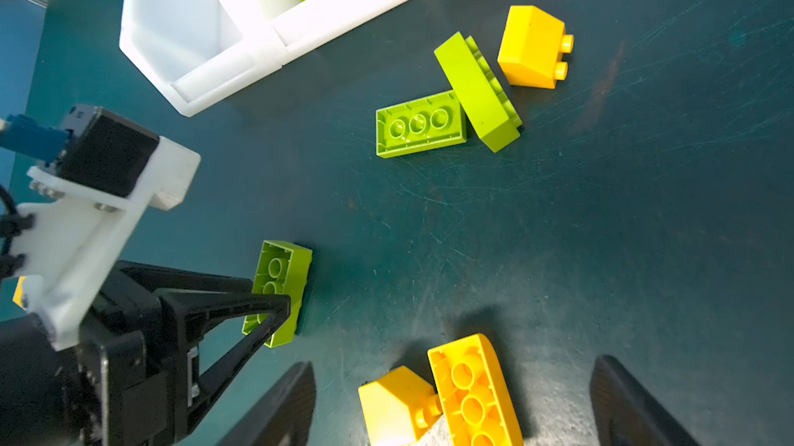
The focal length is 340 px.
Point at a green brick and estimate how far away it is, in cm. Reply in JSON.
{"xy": [419, 125], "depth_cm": 23.7}
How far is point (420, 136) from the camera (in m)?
0.233
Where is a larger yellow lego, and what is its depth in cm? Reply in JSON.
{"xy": [537, 43], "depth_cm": 19.4}
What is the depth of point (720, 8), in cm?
18.1
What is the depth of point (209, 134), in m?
0.341
